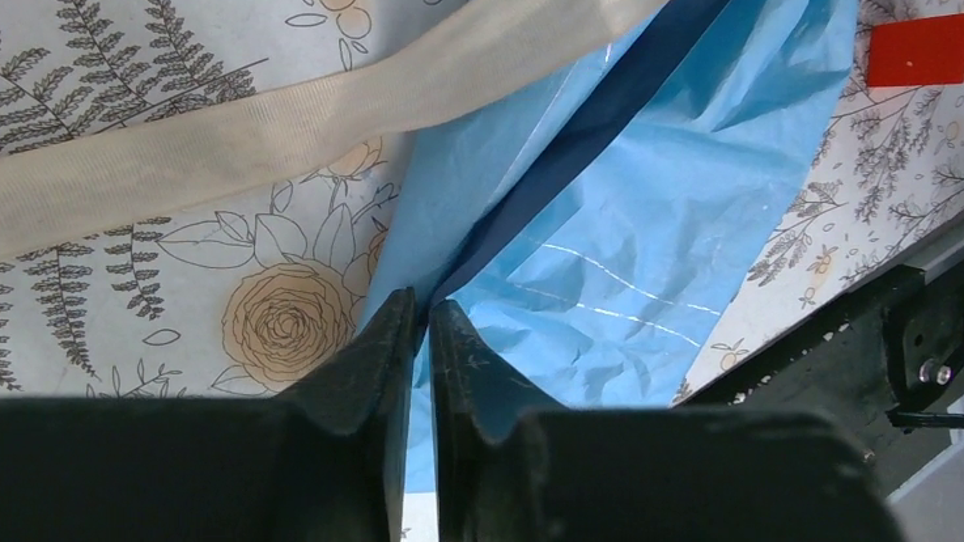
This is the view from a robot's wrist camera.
Give the depth of the red block @ column 917, row 47 relative to the camera. Measure in m. Return JSON. -> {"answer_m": 0.219}
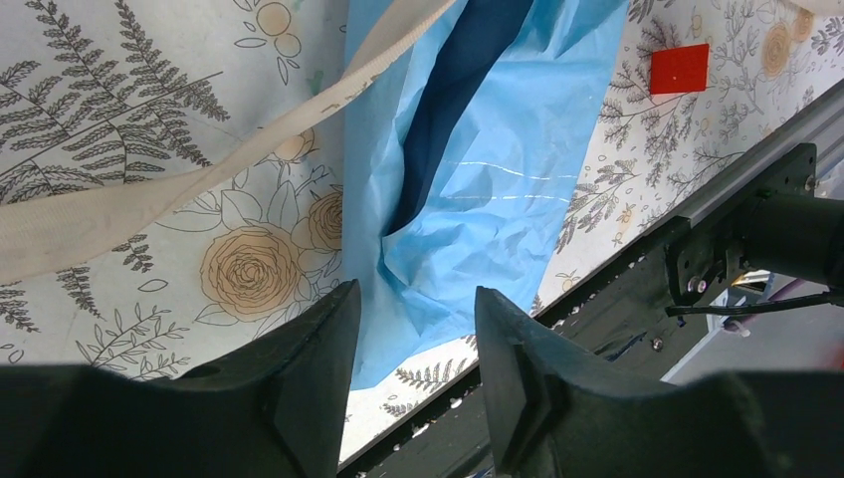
Give the depth of the red block @ column 678, row 64 relative to the camera. Measure in m. Return JSON. -> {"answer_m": 0.250}
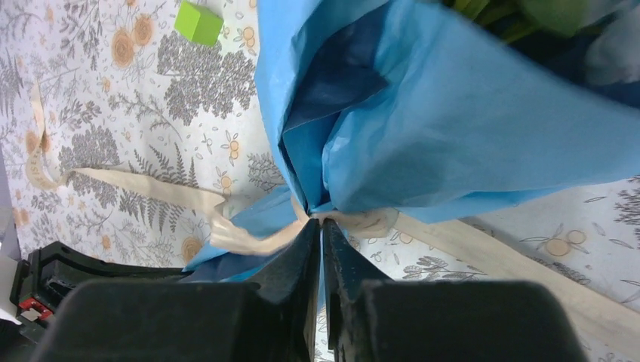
Give the depth of the cream ribbon @ column 601, row 317 relative to the camera. Measure in m. Return JSON. -> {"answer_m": 0.183}
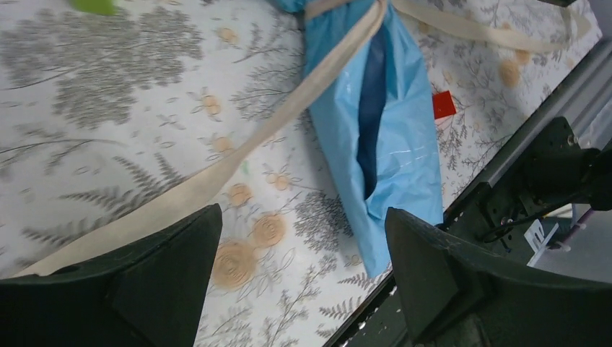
Give the depth of the cream ribbon @ column 188, row 198 relative to the camera. Measure in m. Return JSON. -> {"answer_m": 0.243}
